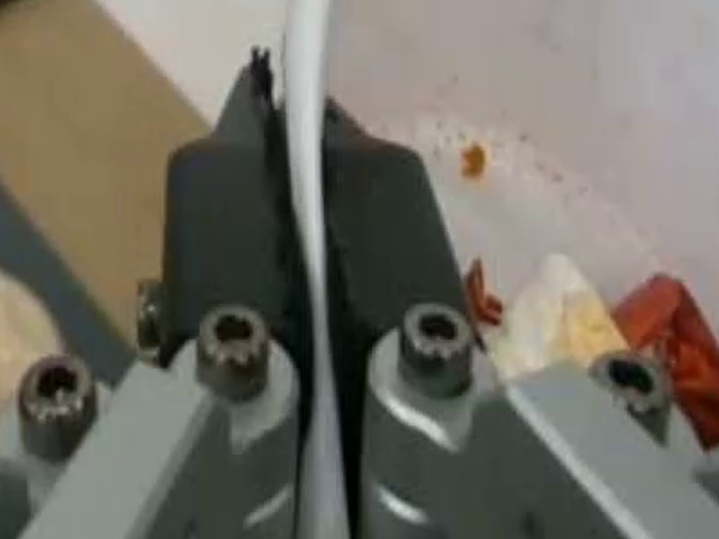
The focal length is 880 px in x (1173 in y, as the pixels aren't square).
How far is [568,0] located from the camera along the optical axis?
0.699 ft

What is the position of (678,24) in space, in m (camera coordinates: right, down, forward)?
(0.075, -0.045, 0.220)

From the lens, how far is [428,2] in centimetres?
20.0

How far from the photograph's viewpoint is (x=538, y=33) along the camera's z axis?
21.5 centimetres

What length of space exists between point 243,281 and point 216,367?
0.012m

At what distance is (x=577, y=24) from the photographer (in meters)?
0.217

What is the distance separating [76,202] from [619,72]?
61.9 cm

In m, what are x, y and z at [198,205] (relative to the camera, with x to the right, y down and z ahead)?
(-0.020, -0.006, 0.110)

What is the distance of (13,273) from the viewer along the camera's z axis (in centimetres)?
67.0

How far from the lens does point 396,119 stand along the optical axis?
0.691ft

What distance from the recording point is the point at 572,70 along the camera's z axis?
0.732ft

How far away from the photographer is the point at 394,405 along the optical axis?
0.092 metres

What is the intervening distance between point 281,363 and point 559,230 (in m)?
0.150

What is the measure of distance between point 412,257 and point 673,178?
0.149 meters

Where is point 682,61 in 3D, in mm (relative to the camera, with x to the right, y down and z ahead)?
(77, -39, 224)

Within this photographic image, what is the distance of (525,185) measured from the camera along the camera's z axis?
228 millimetres
